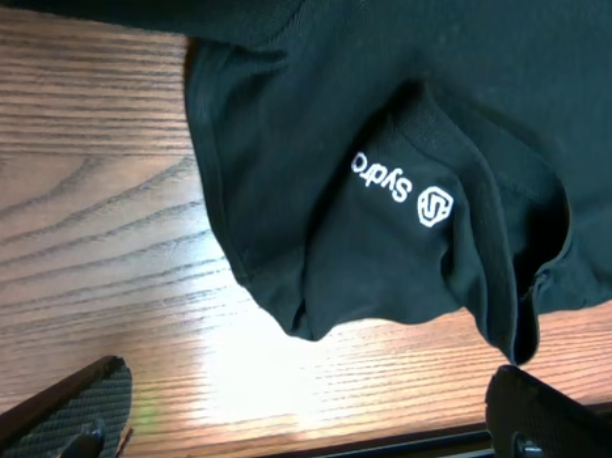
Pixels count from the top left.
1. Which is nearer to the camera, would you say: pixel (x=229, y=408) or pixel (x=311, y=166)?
pixel (x=311, y=166)
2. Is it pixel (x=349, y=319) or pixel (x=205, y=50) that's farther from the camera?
pixel (x=349, y=319)
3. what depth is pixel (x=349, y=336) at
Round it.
0.22 m
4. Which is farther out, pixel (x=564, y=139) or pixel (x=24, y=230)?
pixel (x=564, y=139)
